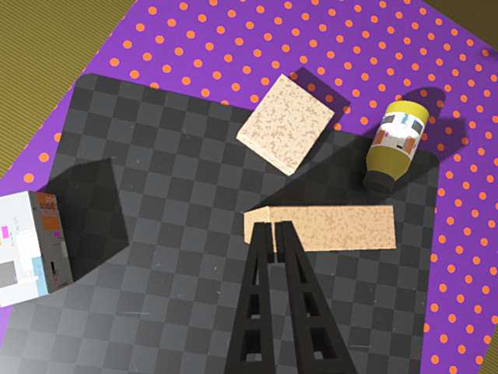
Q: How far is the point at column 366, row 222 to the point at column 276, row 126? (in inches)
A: 6
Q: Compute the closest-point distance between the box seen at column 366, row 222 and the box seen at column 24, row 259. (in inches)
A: 7
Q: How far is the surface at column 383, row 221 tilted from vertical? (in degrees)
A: 90
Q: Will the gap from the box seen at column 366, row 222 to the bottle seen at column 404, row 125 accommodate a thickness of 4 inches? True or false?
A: False
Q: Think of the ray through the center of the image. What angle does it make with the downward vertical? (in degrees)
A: 10
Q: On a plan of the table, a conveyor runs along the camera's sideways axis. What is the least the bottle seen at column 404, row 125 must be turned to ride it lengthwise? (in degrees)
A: 64
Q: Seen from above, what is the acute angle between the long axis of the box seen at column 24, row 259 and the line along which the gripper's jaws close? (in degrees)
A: 78
